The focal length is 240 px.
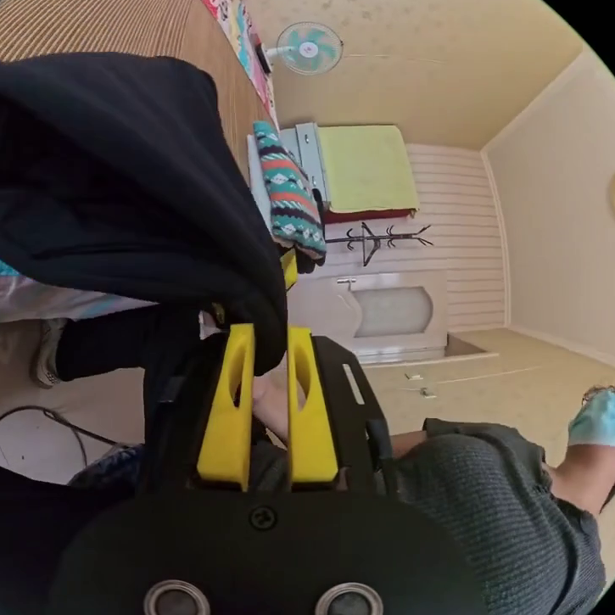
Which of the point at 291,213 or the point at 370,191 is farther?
the point at 370,191

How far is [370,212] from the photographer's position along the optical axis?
2235 mm

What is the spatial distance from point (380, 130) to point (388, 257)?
4.437 feet

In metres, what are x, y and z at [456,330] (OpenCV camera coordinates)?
(1.743, 0.229, 2.505)

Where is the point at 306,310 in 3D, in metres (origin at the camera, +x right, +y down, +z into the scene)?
(-0.008, 0.027, 2.525)

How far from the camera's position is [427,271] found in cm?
243.9

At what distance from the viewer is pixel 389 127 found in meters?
2.050

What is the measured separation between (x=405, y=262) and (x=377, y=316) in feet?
2.156

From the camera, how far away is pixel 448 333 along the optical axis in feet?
8.169

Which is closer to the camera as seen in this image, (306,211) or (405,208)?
(306,211)

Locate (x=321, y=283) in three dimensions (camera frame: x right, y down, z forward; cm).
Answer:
(14.3, -24.6, 249.4)

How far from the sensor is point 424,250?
2426mm

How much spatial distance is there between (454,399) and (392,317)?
1469 mm

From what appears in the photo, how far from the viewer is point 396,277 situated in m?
2.460

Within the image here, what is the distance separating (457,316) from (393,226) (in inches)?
48.90

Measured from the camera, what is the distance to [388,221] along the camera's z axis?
239.9cm

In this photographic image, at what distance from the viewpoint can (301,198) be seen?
72.5 cm

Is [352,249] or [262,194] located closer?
[262,194]

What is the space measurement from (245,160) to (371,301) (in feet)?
6.805

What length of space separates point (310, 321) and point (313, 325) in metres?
0.051

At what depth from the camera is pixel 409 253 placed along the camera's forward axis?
243.4 cm
